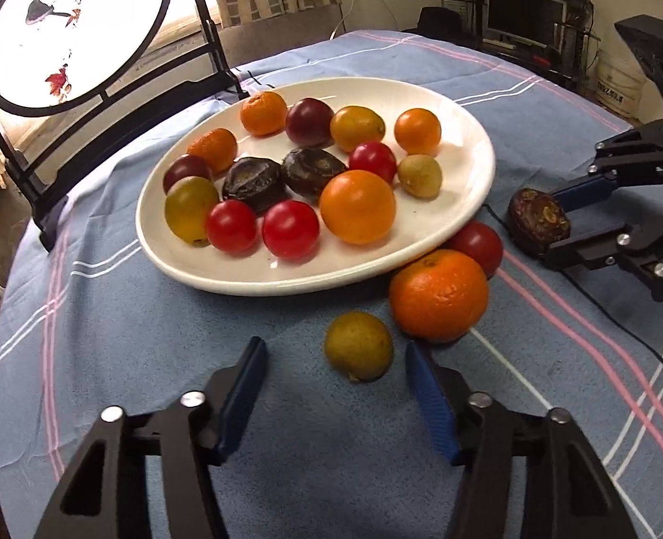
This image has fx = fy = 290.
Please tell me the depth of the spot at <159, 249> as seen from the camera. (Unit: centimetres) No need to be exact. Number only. 14
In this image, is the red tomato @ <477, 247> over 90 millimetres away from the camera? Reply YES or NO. YES
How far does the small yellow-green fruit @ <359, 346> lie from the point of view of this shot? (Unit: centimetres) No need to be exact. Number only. 11
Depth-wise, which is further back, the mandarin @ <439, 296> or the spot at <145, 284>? spot at <145, 284>
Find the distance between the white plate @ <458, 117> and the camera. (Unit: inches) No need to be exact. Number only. 7
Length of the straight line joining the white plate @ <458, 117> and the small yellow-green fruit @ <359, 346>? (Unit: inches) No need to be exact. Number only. 7
